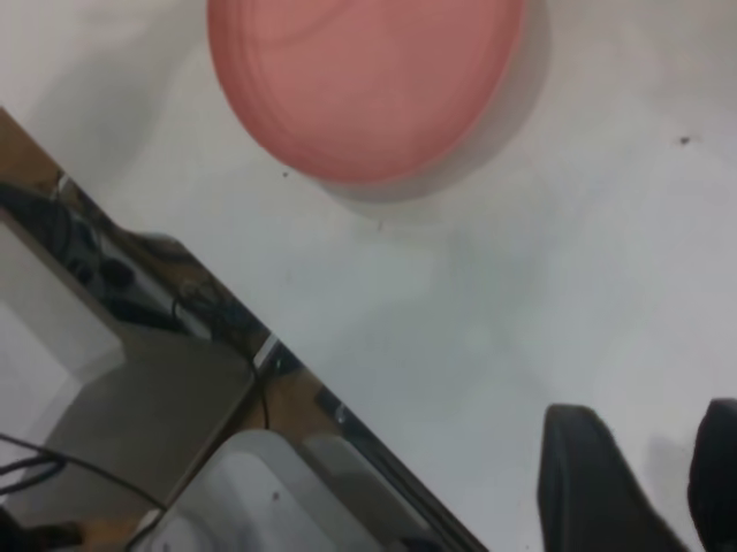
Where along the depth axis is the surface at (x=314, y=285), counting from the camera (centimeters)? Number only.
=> 46.2
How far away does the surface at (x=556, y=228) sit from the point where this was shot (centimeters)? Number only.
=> 40.5
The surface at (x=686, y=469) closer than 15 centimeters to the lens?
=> No
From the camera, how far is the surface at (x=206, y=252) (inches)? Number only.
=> 19.9
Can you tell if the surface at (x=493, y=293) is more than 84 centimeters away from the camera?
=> No
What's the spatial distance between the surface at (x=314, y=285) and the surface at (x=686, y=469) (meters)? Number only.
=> 0.240
